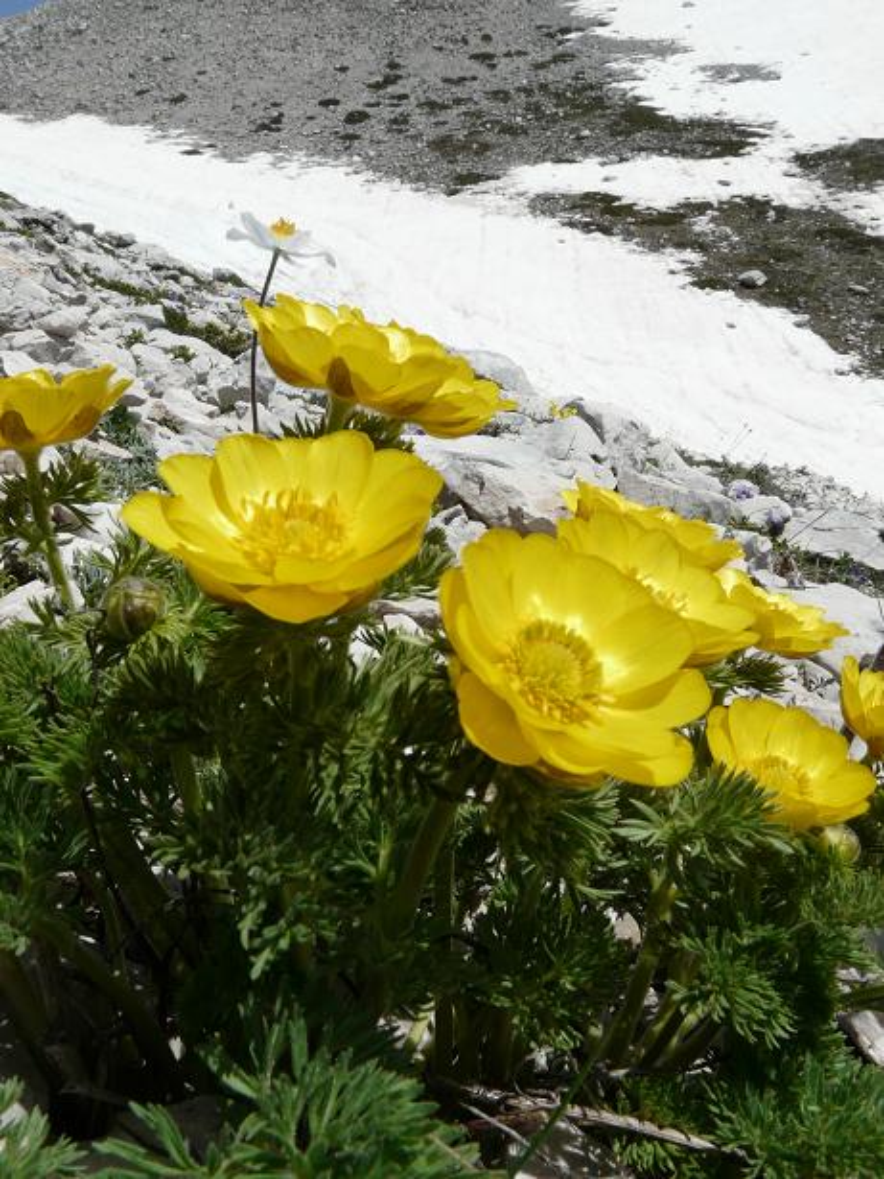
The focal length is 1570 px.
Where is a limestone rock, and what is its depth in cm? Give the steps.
Location: (675, 495)
Edges: (618, 478), (735, 514)
Span in pixels = √((735 − 618)² + (514 − 478)²) = 122 px
Physical span ≈ 9.1 cm
Distance from the camera = focal length × physical span / span in pixels = 1570 × 9.1 / 122 = 117.1 cm
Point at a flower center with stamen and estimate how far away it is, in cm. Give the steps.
Location: (292, 530)
Edges: (240, 531), (349, 526)
Span in pixels = √((349 − 240)² + (531 − 526)²) = 109 px
Physical span ≈ 2.0 cm
Distance from the camera = focal length × physical span / span in pixels = 1570 × 2.0 / 109 = 28.8 cm
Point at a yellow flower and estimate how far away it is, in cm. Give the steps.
Location: (288, 518)
Edges: (127, 522), (426, 518)
Span in pixels = √((426 − 127)² + (522 − 518)²) = 299 px
Physical span ≈ 5.4 cm
Distance from the camera = focal length × physical span / span in pixels = 1570 × 5.4 / 299 = 28.4 cm
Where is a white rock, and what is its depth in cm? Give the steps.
Location: (507, 480)
Edges: (417, 451), (608, 484)
Span in pixels = √((608 − 417)² + (484 − 451)²) = 194 px
Physical span ≈ 10.8 cm
Distance from the camera = focal length × physical span / span in pixels = 1570 × 10.8 / 194 = 87.4 cm
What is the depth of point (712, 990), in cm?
33.1
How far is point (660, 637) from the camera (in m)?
0.283
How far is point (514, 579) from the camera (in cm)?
28.6
